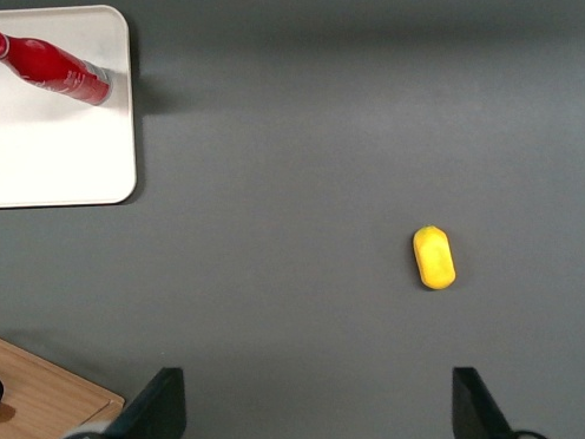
Q: I'd like to know the width of the yellow lemon. Measure in inches.
A: 1.9 inches
Q: Measure longest side of the yellow lemon. Measure in inches.
A: 3.3 inches
Q: distance between the cream-pink tray seen at (30, 149) and the yellow lemon seen at (434, 257), in inches?
A: 22.6 inches
Q: Let me know the depth of the coke bottle. Measure in inches.
A: 19.1 inches
